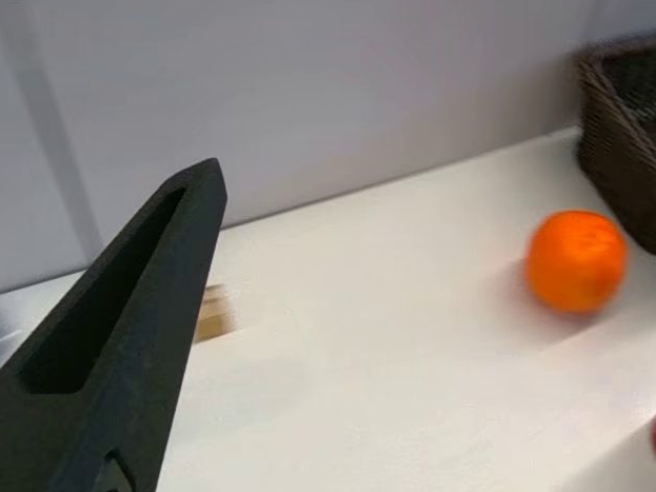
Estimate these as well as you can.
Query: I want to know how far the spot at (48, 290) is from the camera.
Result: Its depth is about 52.0 cm.
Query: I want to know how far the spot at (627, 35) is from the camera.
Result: Its depth is about 55.5 cm.
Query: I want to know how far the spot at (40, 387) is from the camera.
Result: Its depth is about 8.3 cm.
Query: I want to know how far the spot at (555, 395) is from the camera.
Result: Its depth is about 47.1 cm.
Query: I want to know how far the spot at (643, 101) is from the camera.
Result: Its depth is about 60.5 cm.
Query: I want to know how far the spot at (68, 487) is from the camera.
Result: Its depth is about 7.1 cm.
